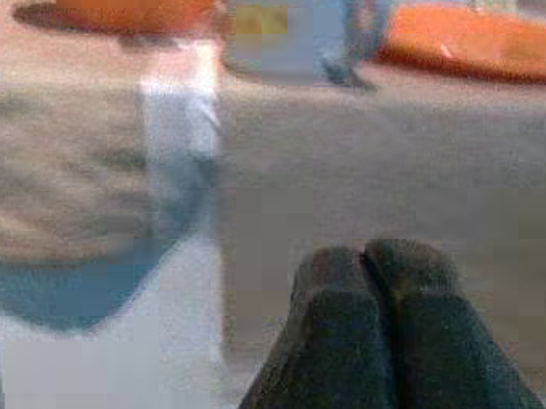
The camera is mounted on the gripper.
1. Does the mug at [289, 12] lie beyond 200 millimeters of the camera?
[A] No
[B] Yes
B
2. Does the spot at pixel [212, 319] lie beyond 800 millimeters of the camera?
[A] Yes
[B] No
B
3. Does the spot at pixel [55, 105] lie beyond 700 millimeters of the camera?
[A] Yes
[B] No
B
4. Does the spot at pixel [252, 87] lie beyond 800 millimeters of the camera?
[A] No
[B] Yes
A
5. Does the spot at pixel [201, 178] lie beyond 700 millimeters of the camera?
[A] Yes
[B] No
B
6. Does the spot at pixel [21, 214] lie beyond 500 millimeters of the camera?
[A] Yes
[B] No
B
